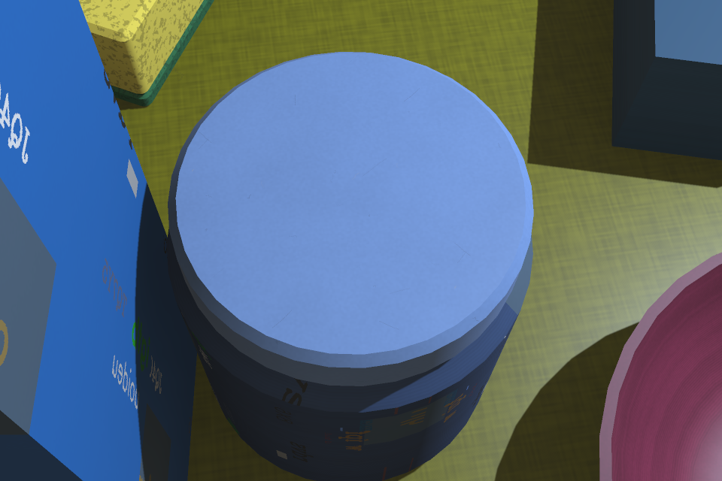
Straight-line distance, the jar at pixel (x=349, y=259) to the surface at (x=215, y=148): 4 cm.
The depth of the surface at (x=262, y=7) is 33 cm.
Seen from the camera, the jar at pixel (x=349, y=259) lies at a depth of 18 cm.
